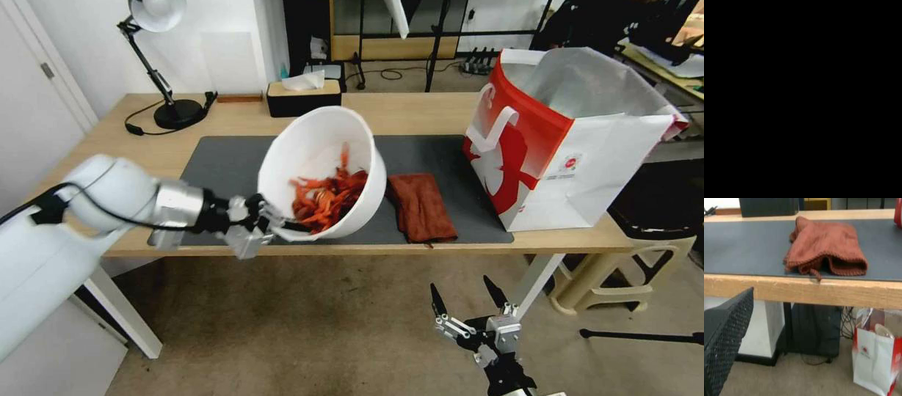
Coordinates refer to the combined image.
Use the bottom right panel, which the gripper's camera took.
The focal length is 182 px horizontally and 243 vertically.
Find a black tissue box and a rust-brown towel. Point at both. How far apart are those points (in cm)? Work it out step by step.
Black tissue box: at (768, 202), depth ~ 71.9 cm
Rust-brown towel: at (826, 244), depth ~ 23.9 cm
Offset in the image plane ~ 28.6 cm
Depth offset = 71.9 - 23.9 = 48.0 cm
Distance = sqrt(offset in the image plane**2 + depth offset**2) = sqrt(28.6**2 + 48.0**2) = 55.9 cm
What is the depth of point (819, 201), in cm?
220.5
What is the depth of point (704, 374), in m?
0.071
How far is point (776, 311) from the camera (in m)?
1.231
